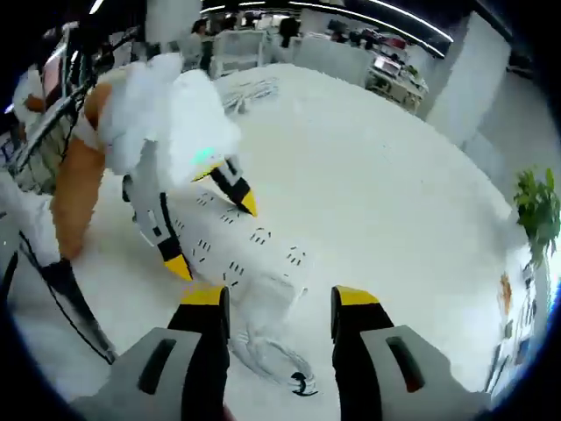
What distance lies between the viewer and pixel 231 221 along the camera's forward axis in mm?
212

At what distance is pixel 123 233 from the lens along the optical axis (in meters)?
0.210

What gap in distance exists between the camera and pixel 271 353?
0.155m

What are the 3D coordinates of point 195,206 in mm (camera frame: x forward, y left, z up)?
(215, 105, 4)

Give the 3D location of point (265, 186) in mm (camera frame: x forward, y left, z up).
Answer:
(283, 22, 36)

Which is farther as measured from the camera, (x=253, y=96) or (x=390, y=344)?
(x=253, y=96)

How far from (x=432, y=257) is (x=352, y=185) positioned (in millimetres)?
199

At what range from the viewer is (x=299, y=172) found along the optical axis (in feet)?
1.009

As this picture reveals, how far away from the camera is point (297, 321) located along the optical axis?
0.178m

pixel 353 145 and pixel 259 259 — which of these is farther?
pixel 353 145

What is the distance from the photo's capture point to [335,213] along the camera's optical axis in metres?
0.266

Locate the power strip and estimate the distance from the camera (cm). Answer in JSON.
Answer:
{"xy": [232, 254], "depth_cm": 18.9}

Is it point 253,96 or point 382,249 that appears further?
point 253,96

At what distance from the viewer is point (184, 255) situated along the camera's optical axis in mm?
190

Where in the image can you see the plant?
(536,207)

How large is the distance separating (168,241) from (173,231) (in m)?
0.012

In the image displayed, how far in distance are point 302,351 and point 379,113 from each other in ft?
2.364

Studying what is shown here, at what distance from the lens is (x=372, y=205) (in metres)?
0.282

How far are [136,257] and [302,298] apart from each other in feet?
0.749

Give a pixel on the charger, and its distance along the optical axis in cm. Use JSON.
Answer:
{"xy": [268, 307], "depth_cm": 17.5}
